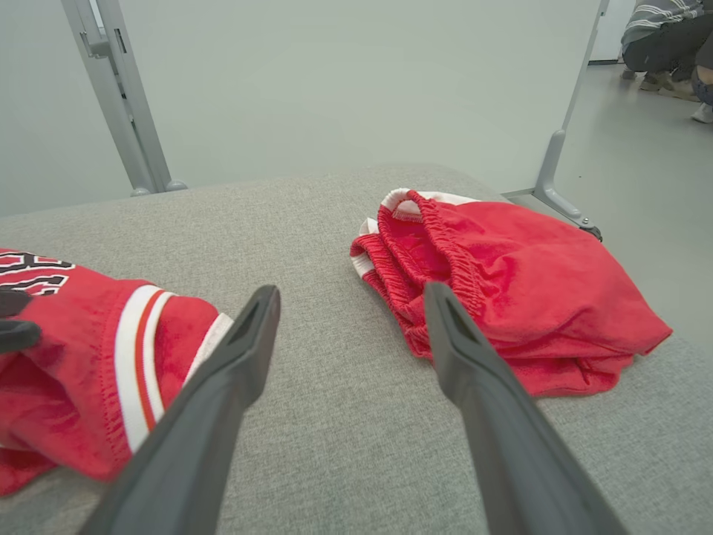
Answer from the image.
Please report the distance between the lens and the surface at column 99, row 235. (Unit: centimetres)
Depth: 30.7 cm.
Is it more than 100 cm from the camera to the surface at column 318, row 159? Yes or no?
no
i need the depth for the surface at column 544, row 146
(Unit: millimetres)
It's roughly 981 mm from the lens.
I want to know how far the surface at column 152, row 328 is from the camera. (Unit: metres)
It's about 0.162 m away.
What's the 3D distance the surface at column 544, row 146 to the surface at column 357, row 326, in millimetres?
Straight line: 965 mm.
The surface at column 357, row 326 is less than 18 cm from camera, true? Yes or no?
no
